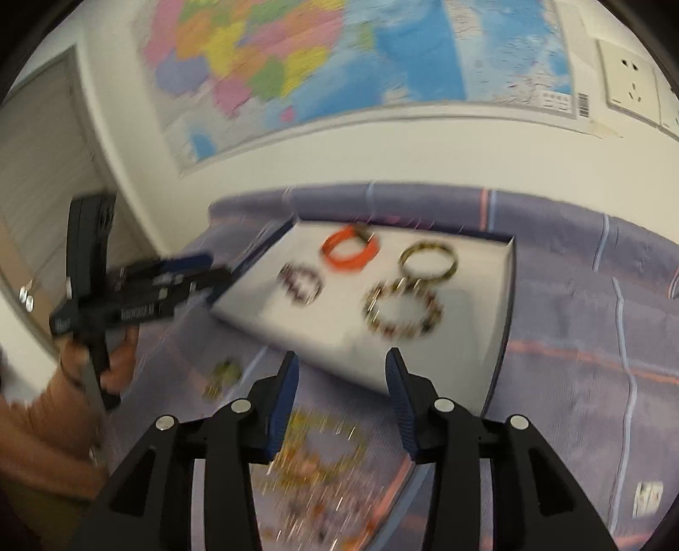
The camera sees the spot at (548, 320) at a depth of 17 cm.
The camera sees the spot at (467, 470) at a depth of 5 cm.
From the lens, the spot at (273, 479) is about 15 cm away.
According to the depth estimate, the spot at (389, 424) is 16 cm from the camera.
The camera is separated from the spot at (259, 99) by 34 cm.
